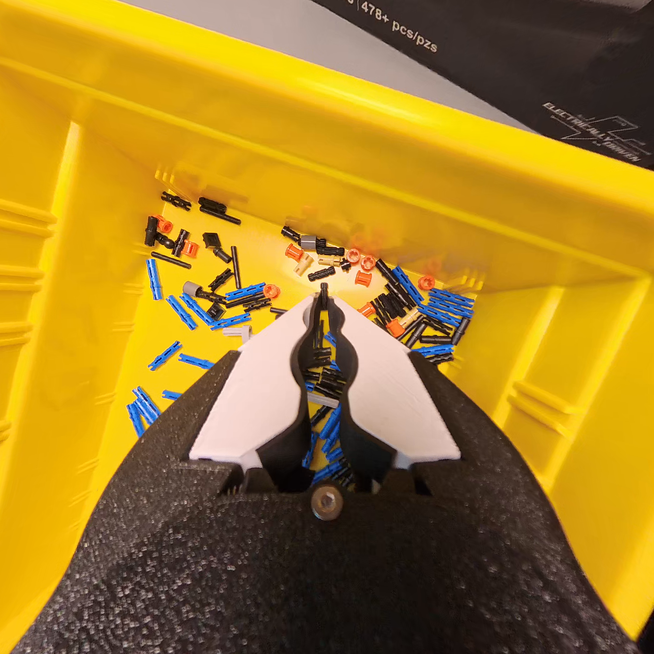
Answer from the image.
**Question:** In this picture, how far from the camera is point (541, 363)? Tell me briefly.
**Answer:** About 9.7 cm from the camera.

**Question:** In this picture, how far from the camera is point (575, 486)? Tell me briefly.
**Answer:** About 7.4 cm from the camera.

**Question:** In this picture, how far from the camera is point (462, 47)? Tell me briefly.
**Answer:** About 12.1 cm from the camera.

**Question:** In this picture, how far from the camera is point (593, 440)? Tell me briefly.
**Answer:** About 7.4 cm from the camera.

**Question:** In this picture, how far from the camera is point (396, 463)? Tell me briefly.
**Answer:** About 6.4 cm from the camera.

